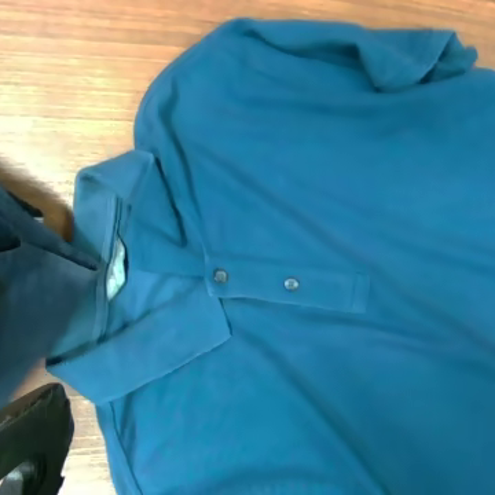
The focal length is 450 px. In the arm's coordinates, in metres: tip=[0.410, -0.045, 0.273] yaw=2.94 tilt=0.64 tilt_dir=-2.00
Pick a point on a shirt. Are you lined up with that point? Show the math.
Shirt: pixel (426, 222)
Spot straight below the gripper: (231, 343)
Error right in the image ≈ 0.179 m
Error up in the image ≈ 0.112 m
Image right, in the arm's axes = (cos(yaw), sin(yaw)) = (cos(2.94), sin(2.94)) = (-0.980, 0.200)
Image up, in the arm's axes = (-sin(yaw), cos(yaw)) = (-0.200, -0.980)
Move = error right · image right + error up · image up = 0.179 · (-0.980, 0.200) + 0.112 · (-0.200, -0.980) = (-0.198, -0.074) m
New position = tip + move = (0.410, -0.045) + (-0.198, -0.074) = (0.212, -0.119) m
Distance to move = √((-0.198)² + (-0.074)²) = 0.211 m
Lined up (within 0.02 m)? 0.211 ≥ 0.02, so no
